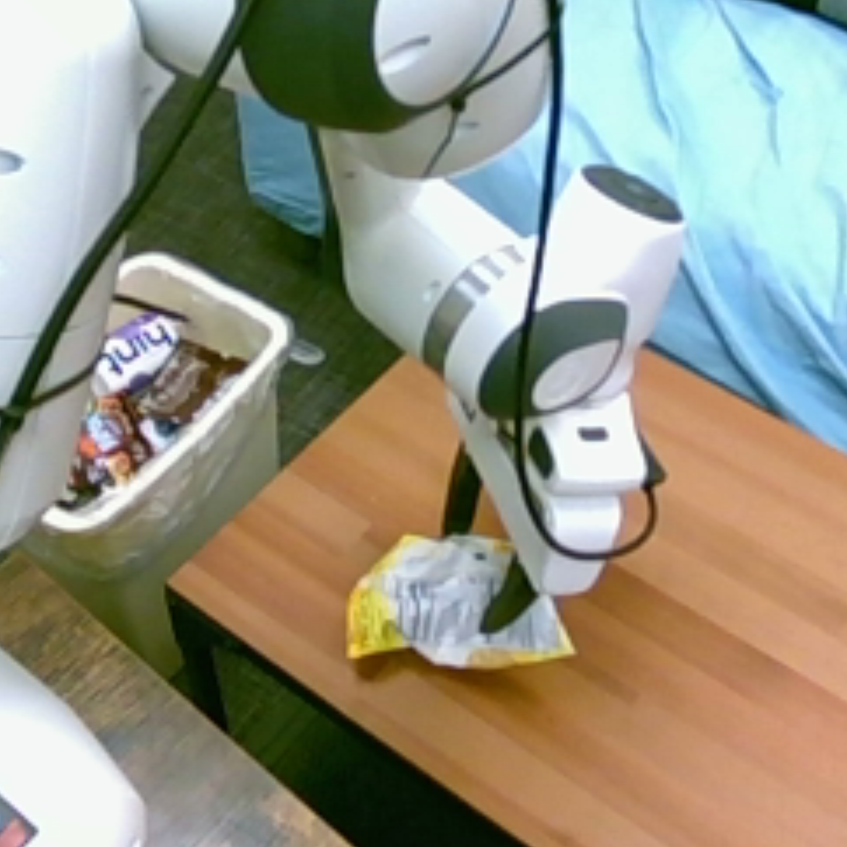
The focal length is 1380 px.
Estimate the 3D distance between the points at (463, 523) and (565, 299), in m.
0.313
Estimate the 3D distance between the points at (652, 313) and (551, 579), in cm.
18.1
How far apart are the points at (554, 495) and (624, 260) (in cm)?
15.8
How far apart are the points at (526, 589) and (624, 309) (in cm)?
24.0
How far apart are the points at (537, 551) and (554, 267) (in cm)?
21.2
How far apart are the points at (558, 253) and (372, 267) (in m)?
0.109
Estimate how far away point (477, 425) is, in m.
0.987
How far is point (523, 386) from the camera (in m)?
0.771
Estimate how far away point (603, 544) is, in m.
0.876
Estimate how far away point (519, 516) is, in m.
0.921
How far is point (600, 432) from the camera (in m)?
0.869
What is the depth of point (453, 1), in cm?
40.3
